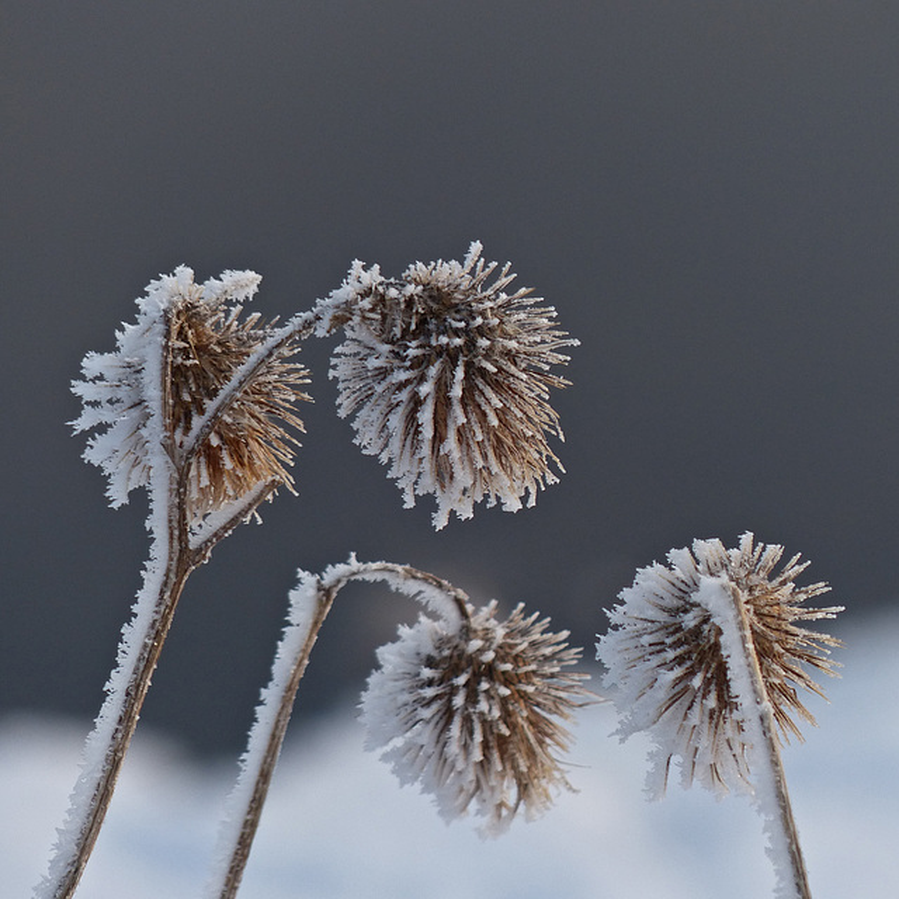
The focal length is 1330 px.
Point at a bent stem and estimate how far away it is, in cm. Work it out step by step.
Position in the image: (284, 697)
Endpoints: (205, 894), (385, 562)
Size in the image = sqrt((385 - 205)^2 + (894 - 562)^2) = 378 px
True size: about 3.8 cm
Depth = focal length * true size / size in the image = 1330 * 3.8 / 378 = 13.4 cm
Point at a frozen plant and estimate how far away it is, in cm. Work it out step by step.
Position in the image: (426, 707)
Endpoints: (246, 749), (583, 676)
Size in the image = sqrt((583 - 246)^2 + (749 - 676)^2) = 345 px
True size: about 3.7 cm
Depth = focal length * true size / size in the image = 1330 * 3.7 / 345 = 14.3 cm
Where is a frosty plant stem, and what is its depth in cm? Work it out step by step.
Position in the image: (176, 489)
Endpoints: (66, 898), (226, 274)
Size in the image = sqrt((226 - 66)^2 + (898 - 274)^2) = 644 px
True size: about 7.6 cm
Depth = focal length * true size / size in the image = 1330 * 7.6 / 644 = 15.7 cm
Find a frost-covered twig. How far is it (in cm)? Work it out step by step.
Position in the image: (239, 445)
Endpoints: (37, 895), (509, 277)
Size in the image = sqrt((509 - 37)^2 + (895 - 277)^2) = 778 px
True size: about 9.1 cm
Depth = focal length * true size / size in the image = 1330 * 9.1 / 778 = 15.6 cm
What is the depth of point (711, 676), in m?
0.14
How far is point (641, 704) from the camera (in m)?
0.14
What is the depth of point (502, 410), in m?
0.16
